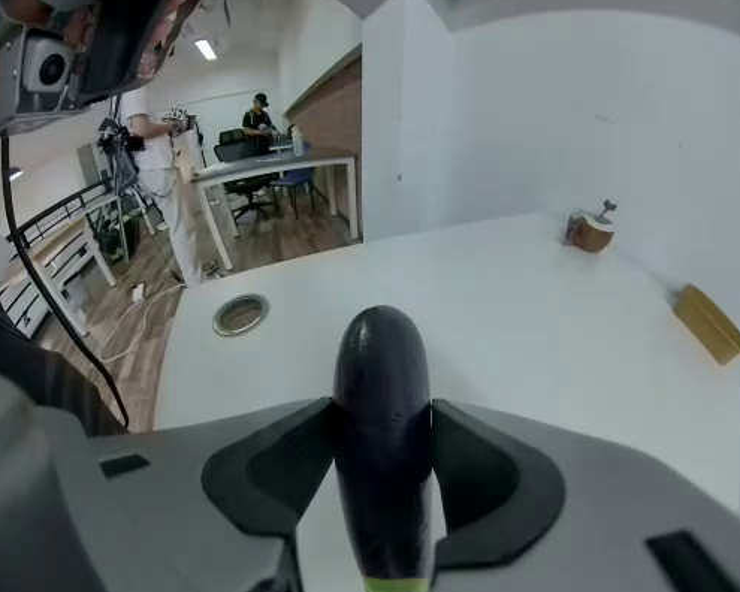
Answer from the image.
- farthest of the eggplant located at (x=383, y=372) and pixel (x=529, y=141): pixel (x=529, y=141)
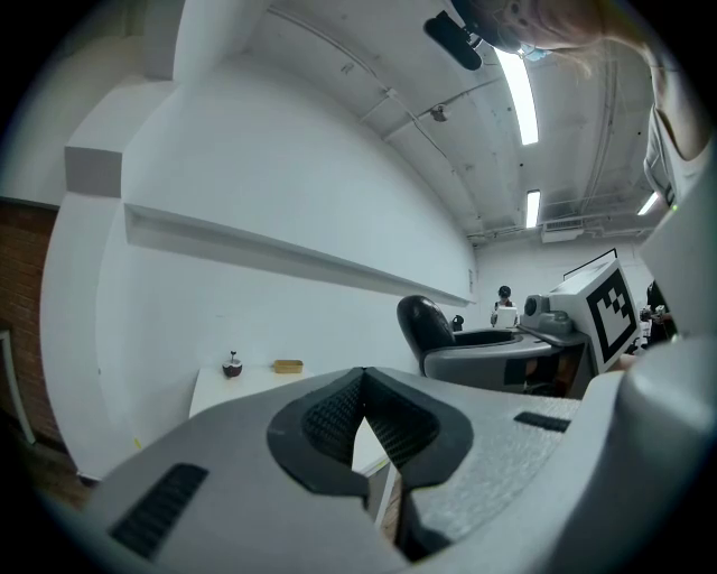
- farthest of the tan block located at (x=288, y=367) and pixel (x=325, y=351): pixel (x=325, y=351)
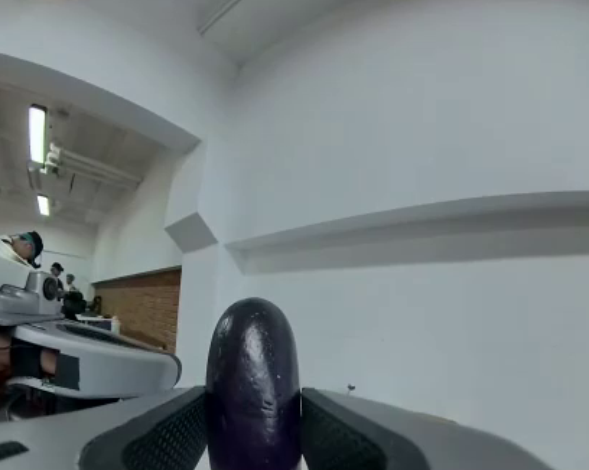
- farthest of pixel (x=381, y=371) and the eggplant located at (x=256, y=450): pixel (x=381, y=371)
